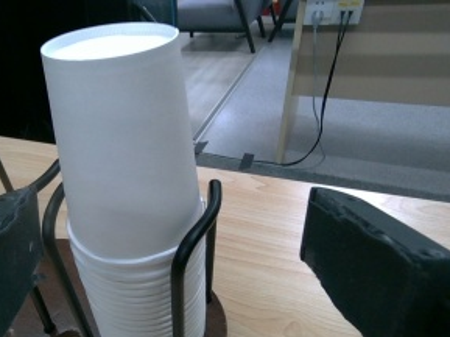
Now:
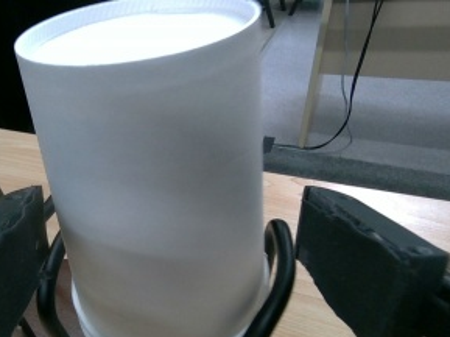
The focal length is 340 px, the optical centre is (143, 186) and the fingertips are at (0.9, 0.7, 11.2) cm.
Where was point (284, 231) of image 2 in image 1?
[216, 186]
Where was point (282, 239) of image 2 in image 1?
[214, 190]
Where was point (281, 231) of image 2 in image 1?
[215, 184]
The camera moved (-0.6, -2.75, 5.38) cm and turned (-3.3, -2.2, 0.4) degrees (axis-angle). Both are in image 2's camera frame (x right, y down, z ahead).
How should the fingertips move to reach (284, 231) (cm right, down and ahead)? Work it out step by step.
In image 1: (216, 186)
Lens distortion: small
Corrected for the turn = (216, 186) rotated by (3.3, 2.2, -0.4) degrees = (230, 166)
Parallax in y = 166 - 231 = -65 px
Pixels from centre = 166 - 186 = -20 px
Depth = (focal length * move down - pixels from centre * move ahead) / parallax = (340 * (-2.75) - (-20) * 5.38) / (-65) = (-935 - (-107.6)) / (-65) = -827.4 / (-65) = 12.7 cm
Right of the camera = (x - centre x) * depth / focal length = (284 - 143) * 12.7 / 340 = 5.3 cm
Down from the camera = (y - centre y) * depth / focal length = (231 - 186) * 12.7 / 340 = 1.7 cm
Offset = (right, down, depth) - fingertips = (5.3, 1.7, 12.7) - (0.9, 0.7, 11.2) = (4.4, 1.0, 1.5) cm
Is that point where the fingertips would close? maybe
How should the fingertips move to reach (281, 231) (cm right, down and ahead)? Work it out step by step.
In image 1: (215, 184)
Lens distortion: small
Corrected for the turn = (215, 184) rotated by (3.3, 2.2, -0.4) degrees = (229, 164)
Parallax in y = 164 - 231 = -67 px
Pixels from centre = 164 - 186 = -22 px
Depth = (focal length * move down - pixels from centre * move ahead) / parallax = (340 * (-2.75) - (-22) * 5.38) / (-67) = (-935 - (-118.36)) / (-67) = -816.64 / (-67) = 12.2 cm
Right of the camera = (x - centre x) * depth / focal length = (281 - 143) * 12.2 / 340 = 5.0 cm
Down from the camera = (y - centre y) * depth / focal length = (231 - 186) * 12.2 / 340 = 1.6 cm
Offset = (right, down, depth) - fingertips = (5.0, 1.6, 12.2) - (0.9, 0.7, 11.2) = (4.1, 0.9, 1.0) cm
Is that point where the fingertips would close? maybe
